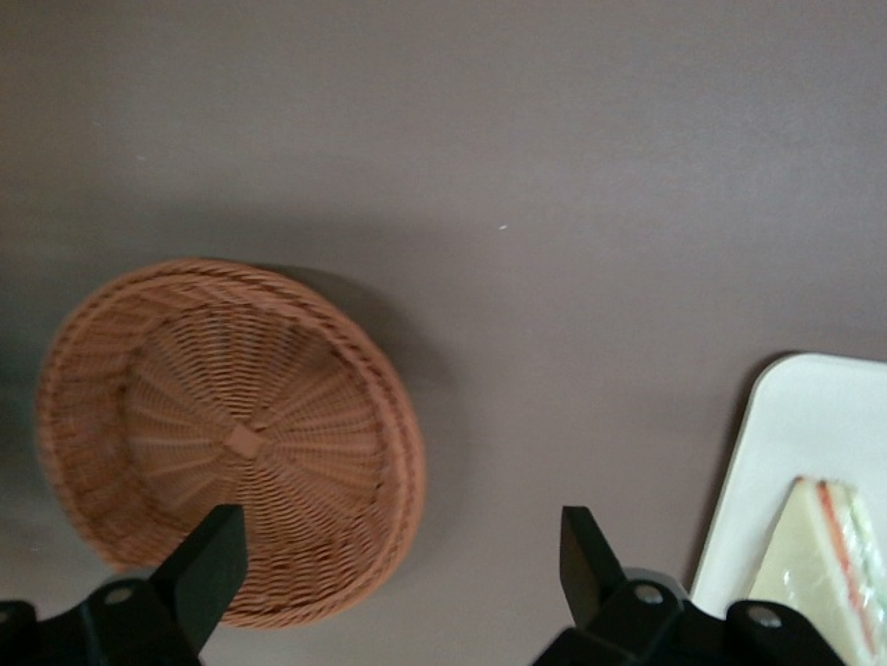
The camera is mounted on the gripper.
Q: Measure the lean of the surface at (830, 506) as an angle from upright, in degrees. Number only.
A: 87
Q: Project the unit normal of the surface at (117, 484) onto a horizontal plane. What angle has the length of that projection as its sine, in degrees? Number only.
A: 55
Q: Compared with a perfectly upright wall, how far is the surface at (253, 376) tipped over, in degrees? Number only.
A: 88
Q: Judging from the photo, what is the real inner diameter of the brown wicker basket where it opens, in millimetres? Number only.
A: 271
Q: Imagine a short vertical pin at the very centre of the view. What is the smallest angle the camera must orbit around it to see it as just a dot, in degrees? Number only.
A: 16
